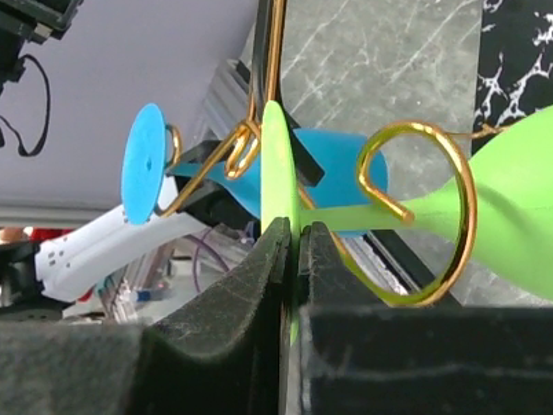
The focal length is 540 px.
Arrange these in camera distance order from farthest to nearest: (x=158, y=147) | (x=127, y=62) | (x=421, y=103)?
(x=127, y=62)
(x=421, y=103)
(x=158, y=147)

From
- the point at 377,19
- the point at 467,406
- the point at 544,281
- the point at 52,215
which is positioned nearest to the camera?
the point at 467,406

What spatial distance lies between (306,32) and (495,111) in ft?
1.06

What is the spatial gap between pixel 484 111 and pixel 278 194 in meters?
0.33

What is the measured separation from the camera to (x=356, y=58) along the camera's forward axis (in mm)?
593

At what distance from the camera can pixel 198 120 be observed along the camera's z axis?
0.89 meters

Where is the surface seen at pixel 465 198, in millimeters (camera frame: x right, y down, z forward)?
(52, -2, 146)

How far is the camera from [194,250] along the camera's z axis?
0.89 meters

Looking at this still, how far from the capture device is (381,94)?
1.834 ft

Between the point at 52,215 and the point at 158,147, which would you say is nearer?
the point at 158,147

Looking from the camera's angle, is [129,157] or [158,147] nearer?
[158,147]

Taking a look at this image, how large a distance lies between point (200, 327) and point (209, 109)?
80.9 cm

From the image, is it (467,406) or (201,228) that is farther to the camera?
(201,228)

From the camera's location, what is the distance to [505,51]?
41.9 centimetres

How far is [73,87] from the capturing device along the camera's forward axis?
0.78 meters

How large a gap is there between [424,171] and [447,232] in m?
0.35

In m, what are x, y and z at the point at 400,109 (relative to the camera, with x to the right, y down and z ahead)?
(0.126, -0.100, 0.535)

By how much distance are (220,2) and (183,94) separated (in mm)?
157

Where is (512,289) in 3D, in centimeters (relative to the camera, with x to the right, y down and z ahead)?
(19.1, 6.6, 42.9)

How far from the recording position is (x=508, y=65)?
0.42 metres

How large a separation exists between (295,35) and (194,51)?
0.19 m

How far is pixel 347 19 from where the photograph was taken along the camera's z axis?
0.61 m

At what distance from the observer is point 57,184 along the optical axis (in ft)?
2.84
